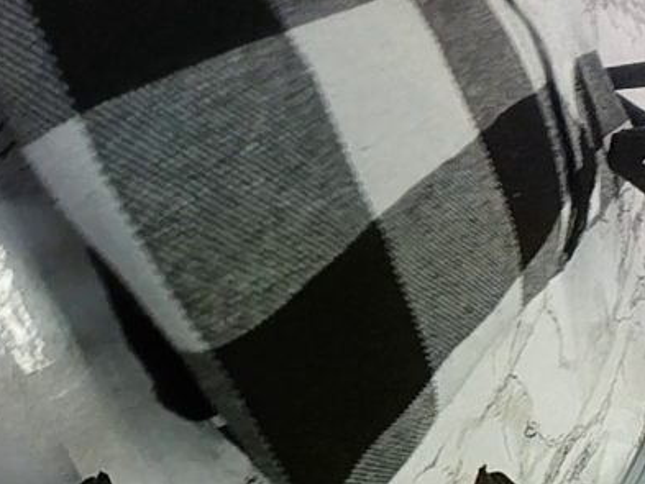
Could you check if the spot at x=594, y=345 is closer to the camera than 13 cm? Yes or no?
no
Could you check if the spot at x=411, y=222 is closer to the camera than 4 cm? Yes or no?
no
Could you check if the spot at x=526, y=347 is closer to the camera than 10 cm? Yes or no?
no
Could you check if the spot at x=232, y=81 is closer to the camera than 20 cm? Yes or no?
yes
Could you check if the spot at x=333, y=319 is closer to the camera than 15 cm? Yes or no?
yes
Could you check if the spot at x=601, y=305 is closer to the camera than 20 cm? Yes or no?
no
